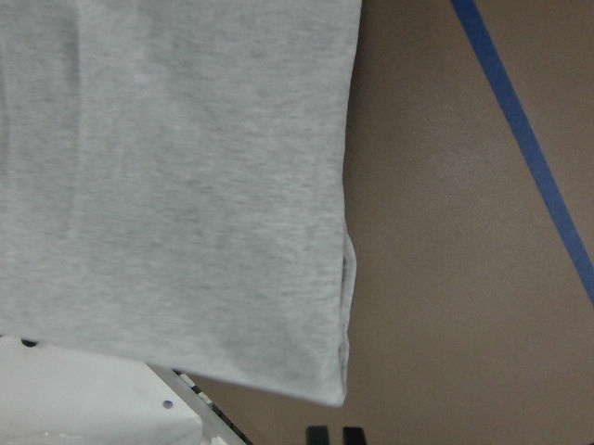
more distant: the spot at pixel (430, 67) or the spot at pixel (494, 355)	the spot at pixel (494, 355)
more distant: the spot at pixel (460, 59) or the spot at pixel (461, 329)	the spot at pixel (461, 329)
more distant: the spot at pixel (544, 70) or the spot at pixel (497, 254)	the spot at pixel (497, 254)
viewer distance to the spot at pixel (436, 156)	24.0 cm
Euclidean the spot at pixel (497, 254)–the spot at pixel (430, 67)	11.6 cm
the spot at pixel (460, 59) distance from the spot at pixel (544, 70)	4.1 cm
